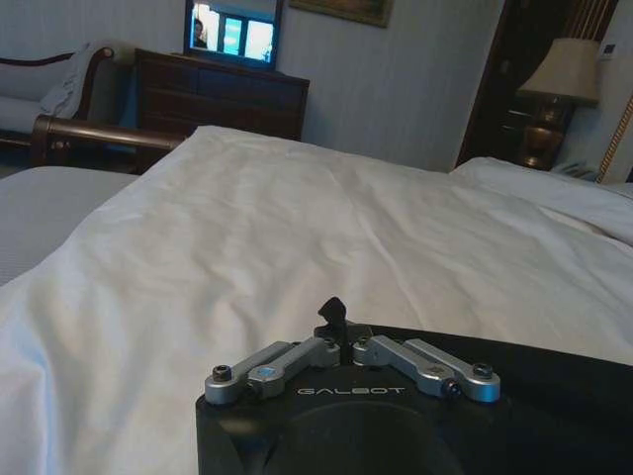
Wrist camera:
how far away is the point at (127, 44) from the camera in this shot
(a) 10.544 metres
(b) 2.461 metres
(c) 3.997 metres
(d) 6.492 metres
b
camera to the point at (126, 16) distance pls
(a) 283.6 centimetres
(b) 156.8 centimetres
a
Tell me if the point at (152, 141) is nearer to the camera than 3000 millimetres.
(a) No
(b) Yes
b
